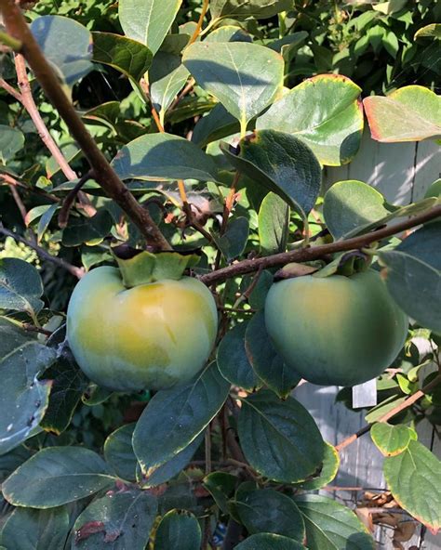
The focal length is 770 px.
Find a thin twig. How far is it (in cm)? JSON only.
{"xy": [72, 199], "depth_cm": 34.2}
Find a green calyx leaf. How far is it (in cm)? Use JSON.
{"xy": [152, 265], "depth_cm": 36.7}
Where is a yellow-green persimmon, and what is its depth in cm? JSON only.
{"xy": [140, 330], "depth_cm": 35.0}
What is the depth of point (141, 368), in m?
0.36
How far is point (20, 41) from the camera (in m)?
0.28
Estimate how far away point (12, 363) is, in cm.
41.8
